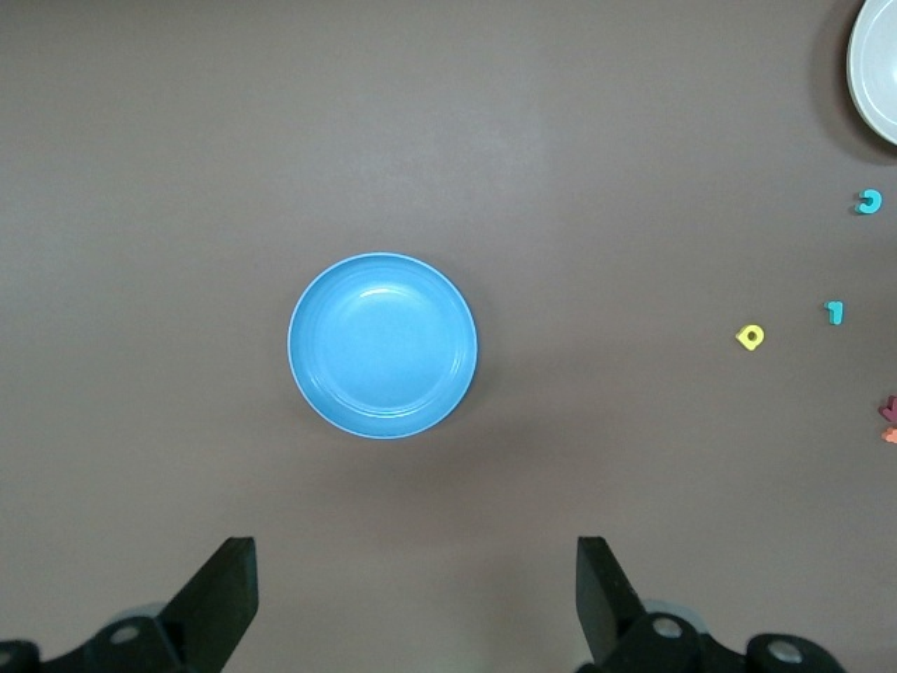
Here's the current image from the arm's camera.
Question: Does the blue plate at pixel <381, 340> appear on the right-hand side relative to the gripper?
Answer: No

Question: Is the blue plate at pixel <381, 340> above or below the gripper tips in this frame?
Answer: Above

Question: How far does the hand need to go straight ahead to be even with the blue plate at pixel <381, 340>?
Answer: 0.427 m

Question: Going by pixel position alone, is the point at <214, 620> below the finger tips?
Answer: Yes

